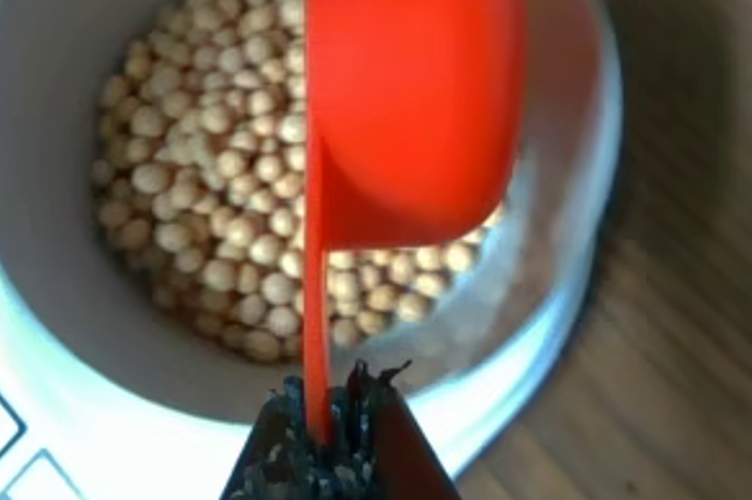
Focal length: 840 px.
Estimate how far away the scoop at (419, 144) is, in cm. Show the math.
True size: about 2.8 cm
Opposite edges: (308, 143), (514, 145)
Size in the image = sqrt((514 - 308)^2 + (145 - 143)^2) = 206 px
Distance from the camera = focal length * true size / size in the image = 840 * 2.8 / 206 = 11.4 cm
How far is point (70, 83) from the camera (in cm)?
18.4
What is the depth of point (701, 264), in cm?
21.5
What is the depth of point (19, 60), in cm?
17.0
